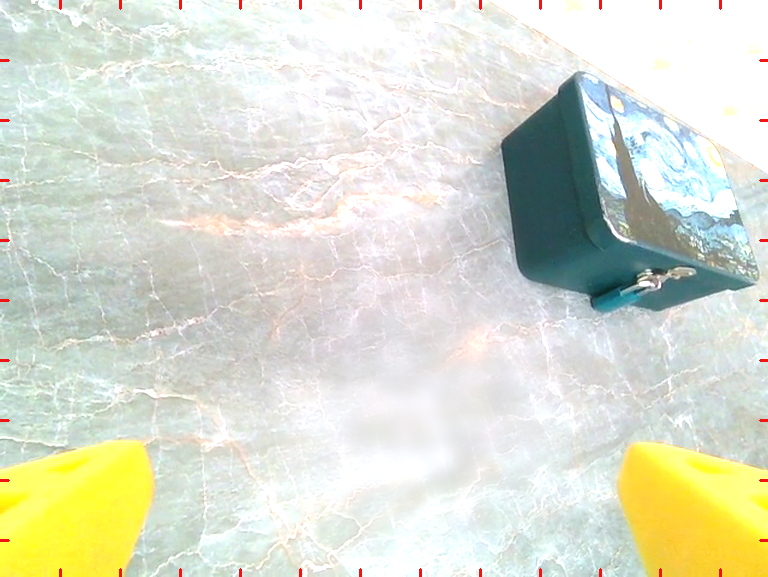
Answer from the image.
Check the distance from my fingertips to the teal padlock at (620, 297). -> 305 mm
